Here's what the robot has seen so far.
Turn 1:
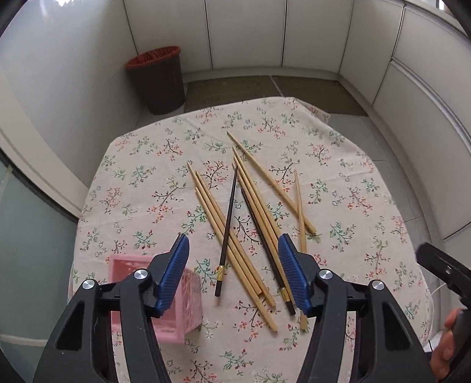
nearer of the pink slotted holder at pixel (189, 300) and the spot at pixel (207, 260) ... the pink slotted holder at pixel (189, 300)
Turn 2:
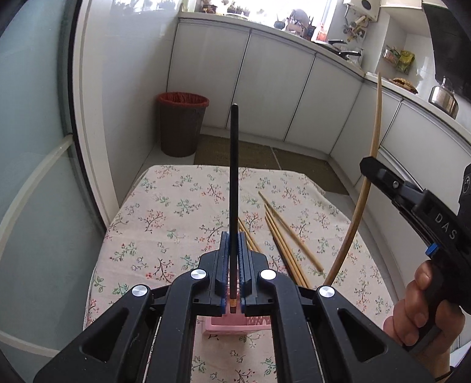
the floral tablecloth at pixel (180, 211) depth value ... 37.1cm
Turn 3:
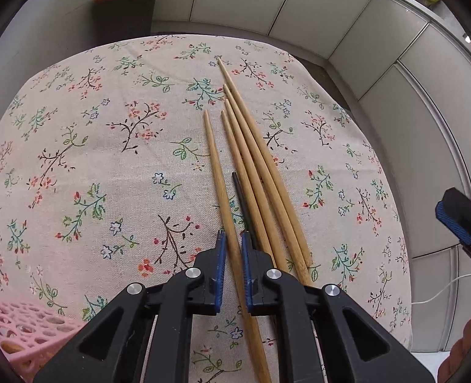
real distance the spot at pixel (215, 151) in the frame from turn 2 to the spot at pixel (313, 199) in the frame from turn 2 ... 71.5cm
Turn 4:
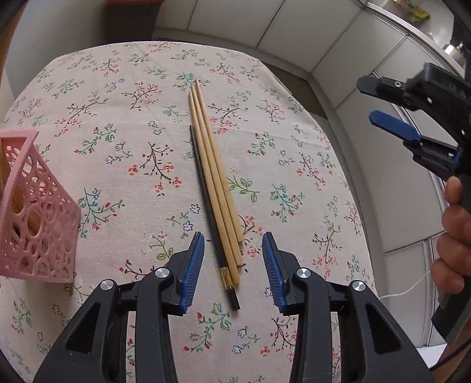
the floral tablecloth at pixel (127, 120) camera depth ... 18.3cm
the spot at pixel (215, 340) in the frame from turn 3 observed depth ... 9.8cm
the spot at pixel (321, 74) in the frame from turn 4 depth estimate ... 90.8cm
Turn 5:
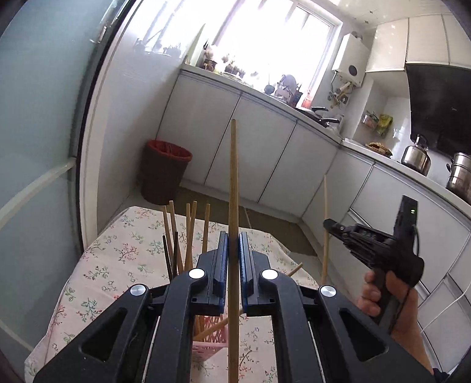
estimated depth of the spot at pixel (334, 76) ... 143.5cm
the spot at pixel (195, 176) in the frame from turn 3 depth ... 13.9cm
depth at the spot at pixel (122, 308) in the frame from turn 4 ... 6.0cm
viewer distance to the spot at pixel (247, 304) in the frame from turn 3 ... 6.7cm
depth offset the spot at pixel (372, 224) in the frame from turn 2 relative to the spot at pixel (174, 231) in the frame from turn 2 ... 52.1cm
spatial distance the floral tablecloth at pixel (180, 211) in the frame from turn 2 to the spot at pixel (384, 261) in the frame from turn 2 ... 101.6cm
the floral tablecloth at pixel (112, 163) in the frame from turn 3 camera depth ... 12.3cm
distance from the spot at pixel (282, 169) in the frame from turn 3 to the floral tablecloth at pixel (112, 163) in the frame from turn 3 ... 14.3cm
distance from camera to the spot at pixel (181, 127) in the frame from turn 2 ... 84.6cm
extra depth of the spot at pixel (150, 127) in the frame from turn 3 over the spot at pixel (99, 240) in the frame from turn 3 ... 4.2cm
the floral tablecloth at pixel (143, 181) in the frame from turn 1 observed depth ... 31.4cm
